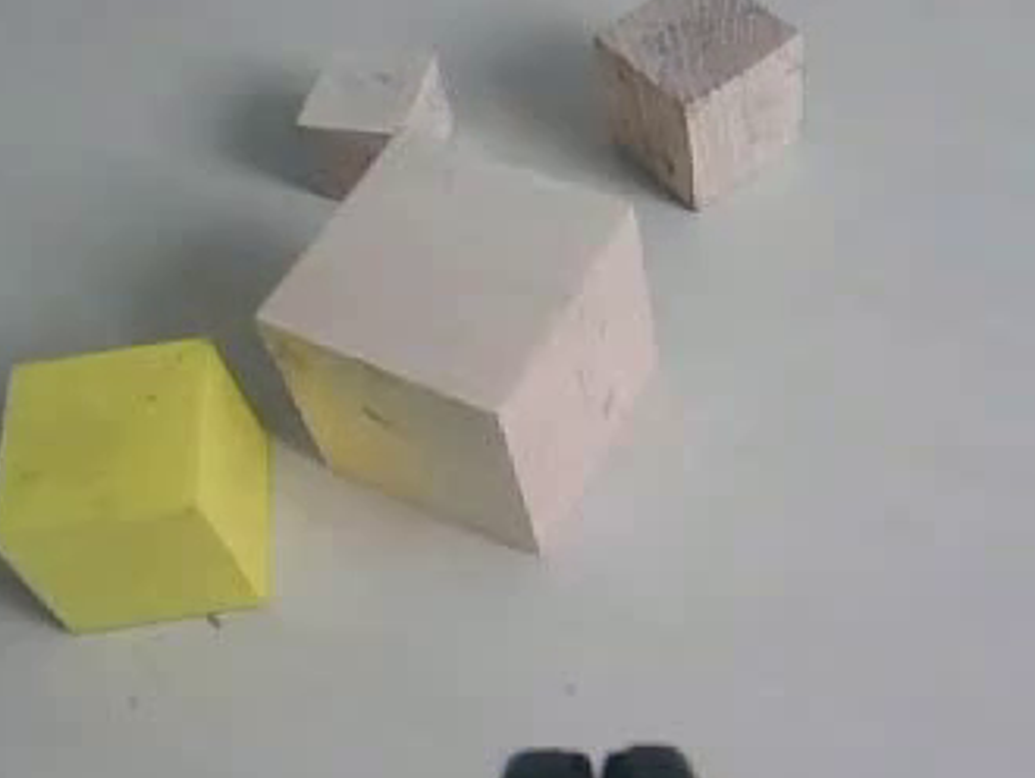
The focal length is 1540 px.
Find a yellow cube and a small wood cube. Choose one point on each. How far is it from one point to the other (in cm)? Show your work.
Yellow cube: pixel (133, 450), depth ≈ 43.0 cm
Small wood cube: pixel (704, 70), depth ≈ 50.1 cm
Gap in the image plane ≈ 20.5 cm
Depth gap = 50.1 - 43.0 = 7.1 cm
Distance = sqrt(gap in the image plane^2 + depth gap^2) = sqrt(20.5^2 + 7.1^2) = 21.7 cm
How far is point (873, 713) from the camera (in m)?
0.421
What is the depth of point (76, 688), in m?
0.462
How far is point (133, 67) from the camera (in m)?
0.615
